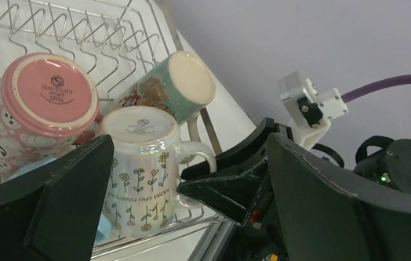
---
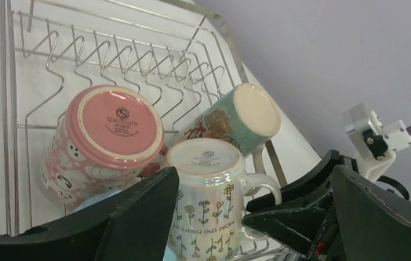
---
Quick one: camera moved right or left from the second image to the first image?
Right.
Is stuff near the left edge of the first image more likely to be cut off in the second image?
No.
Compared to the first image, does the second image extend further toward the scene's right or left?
Left.
